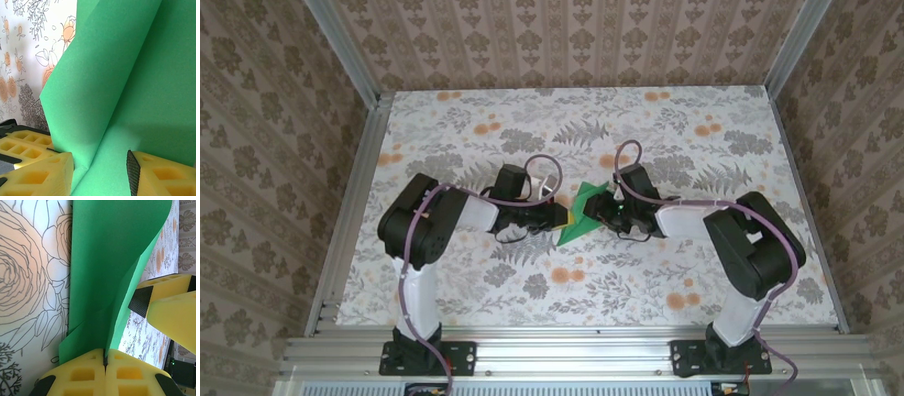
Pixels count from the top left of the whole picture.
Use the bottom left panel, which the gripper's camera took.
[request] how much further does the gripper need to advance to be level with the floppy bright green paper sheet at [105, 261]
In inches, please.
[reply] 0.8 inches
